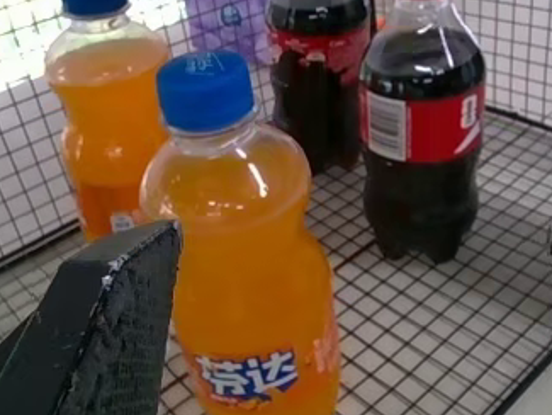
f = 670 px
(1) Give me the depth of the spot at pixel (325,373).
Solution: Approximately 0.251 metres
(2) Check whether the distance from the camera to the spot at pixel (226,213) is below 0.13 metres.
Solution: Nope
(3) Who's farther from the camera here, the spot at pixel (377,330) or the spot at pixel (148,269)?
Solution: The spot at pixel (377,330)
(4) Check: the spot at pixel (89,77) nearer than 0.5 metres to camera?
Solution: Yep
